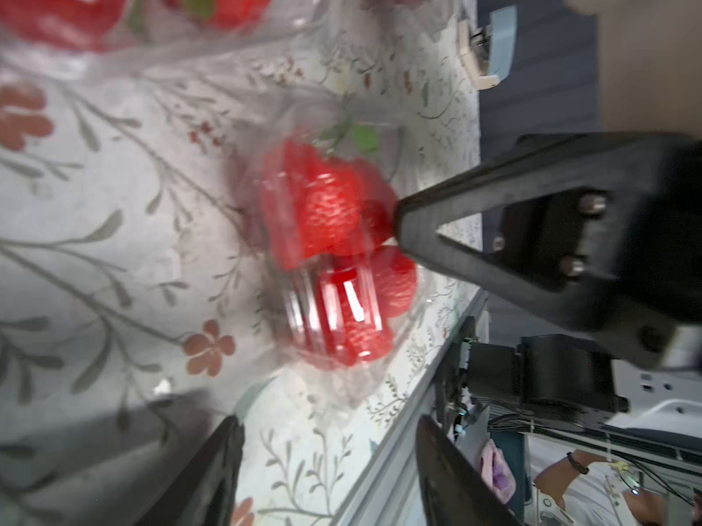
What's the range from the camera to point <579, 228> in millimetres?

107mm

What's the distance to point <554, 407> from the camera position in millimetres?

318mm

In this photo, does point <205, 321> lie less than 40mm from the point the shot was taken from? True or false?

False

between point <139, 259> and point <519, 188> which is further from camera

Point <519, 188>

Between point <570, 76> and point <510, 229>, which is further from where the shot was taken?

Point <570, 76>

